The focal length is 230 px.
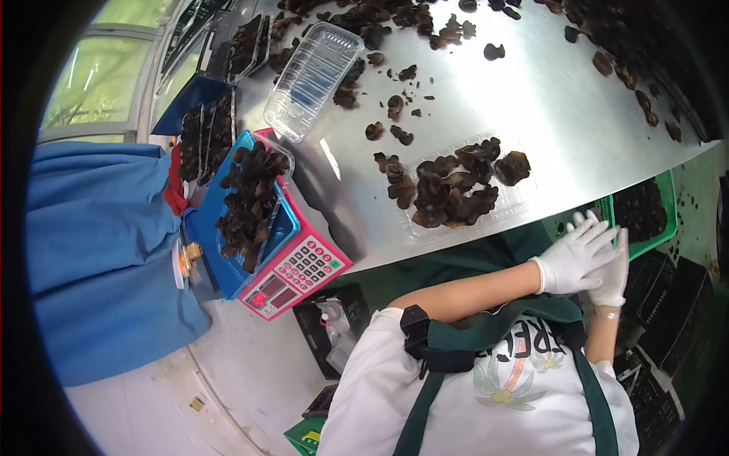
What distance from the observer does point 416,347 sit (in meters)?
0.23

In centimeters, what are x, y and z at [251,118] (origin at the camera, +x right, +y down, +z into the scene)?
(-33.1, -28.7, 47.3)

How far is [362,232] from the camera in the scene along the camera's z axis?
1.509ft

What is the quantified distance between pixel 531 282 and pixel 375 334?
9.11 inches

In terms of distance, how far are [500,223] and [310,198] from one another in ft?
1.14

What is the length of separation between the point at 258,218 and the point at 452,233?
0.28m

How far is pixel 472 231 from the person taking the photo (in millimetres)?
330

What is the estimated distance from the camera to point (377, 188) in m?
0.38

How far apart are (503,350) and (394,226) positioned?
0.816 ft

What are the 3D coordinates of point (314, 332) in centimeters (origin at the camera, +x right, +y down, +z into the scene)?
(-44.2, 66.0, 139.2)

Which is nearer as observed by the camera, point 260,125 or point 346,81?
point 346,81

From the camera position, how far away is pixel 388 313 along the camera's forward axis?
0.972 ft

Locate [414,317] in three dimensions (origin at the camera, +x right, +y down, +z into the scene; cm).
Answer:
(3.7, 9.7, 25.1)

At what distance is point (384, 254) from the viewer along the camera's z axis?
1.287ft

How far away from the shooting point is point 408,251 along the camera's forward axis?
0.37 meters

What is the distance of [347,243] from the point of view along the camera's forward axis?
1.432 ft

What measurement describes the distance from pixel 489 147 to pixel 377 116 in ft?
0.63

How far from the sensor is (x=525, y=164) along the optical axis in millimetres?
280

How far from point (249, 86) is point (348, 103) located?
1.169ft
